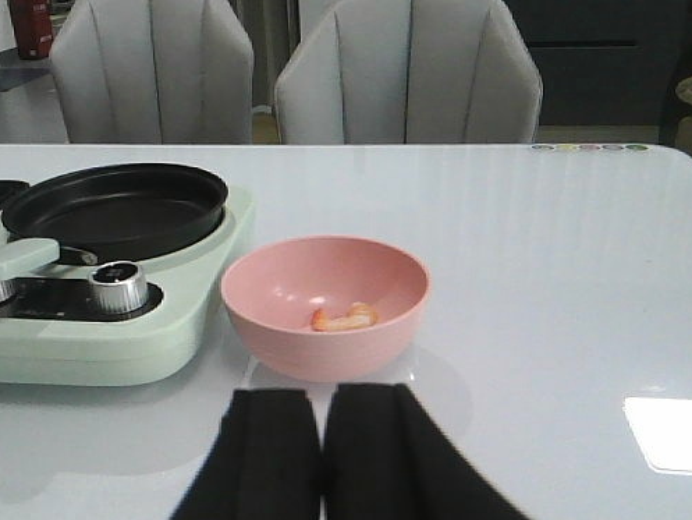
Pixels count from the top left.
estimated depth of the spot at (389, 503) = 3.3in
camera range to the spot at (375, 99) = 52.1in
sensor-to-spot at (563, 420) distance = 15.8in
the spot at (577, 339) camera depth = 18.9in
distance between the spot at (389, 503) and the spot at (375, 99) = 50.5in
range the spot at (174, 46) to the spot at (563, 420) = 61.1in
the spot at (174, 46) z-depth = 67.2in
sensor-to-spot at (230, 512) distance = 3.1in
